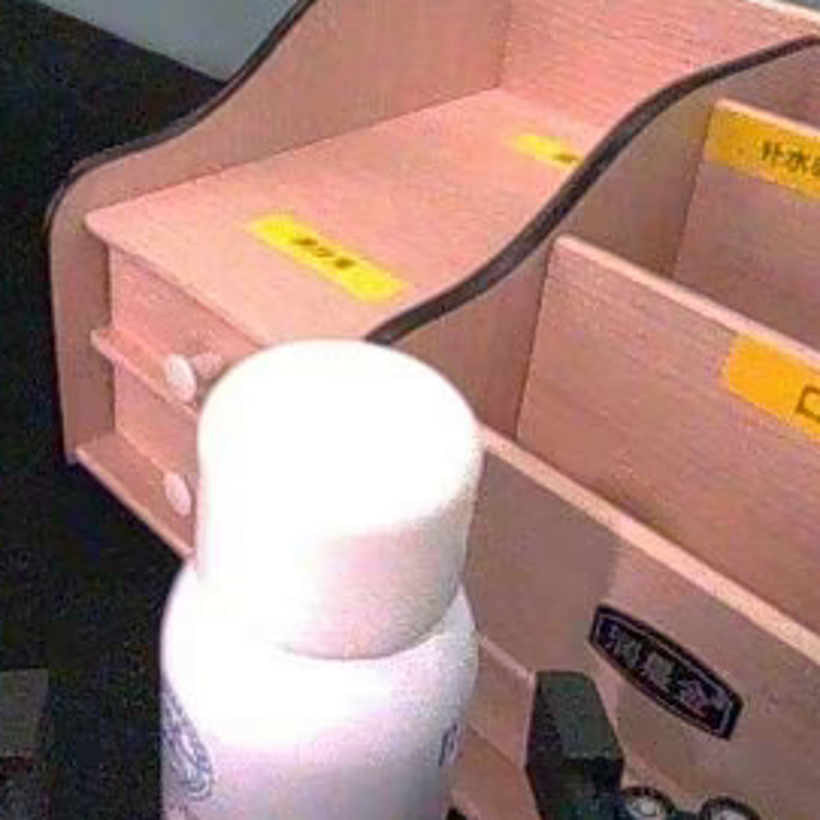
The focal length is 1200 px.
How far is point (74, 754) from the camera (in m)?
0.277
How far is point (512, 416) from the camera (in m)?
0.300
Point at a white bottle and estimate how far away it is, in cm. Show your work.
Position in the image: (316, 646)
Endpoints: (161, 649), (472, 657)
Size in pixels = √((472 − 161)² + (657 − 649)²) = 311 px
True size ≈ 4.1 cm
Depth = focal length × true size ÷ size in pixels = 1200 × 4.1 ÷ 311 = 15.8 cm
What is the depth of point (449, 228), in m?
0.328
